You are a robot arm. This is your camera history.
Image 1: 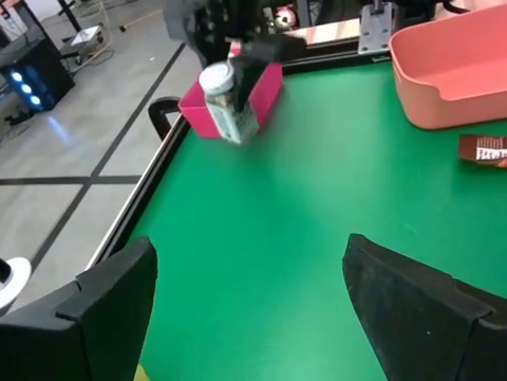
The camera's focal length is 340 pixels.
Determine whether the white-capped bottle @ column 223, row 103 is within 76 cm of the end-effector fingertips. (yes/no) yes
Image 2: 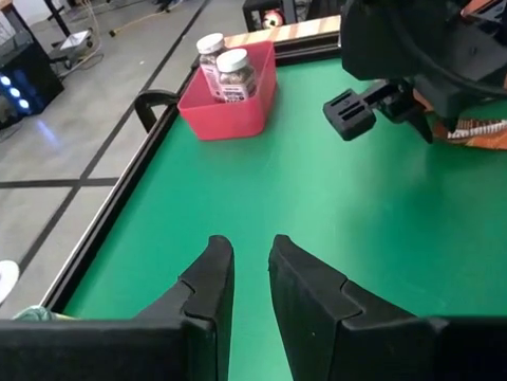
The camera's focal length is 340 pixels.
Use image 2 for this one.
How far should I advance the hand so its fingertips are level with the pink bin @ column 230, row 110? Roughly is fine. roughly 41 cm
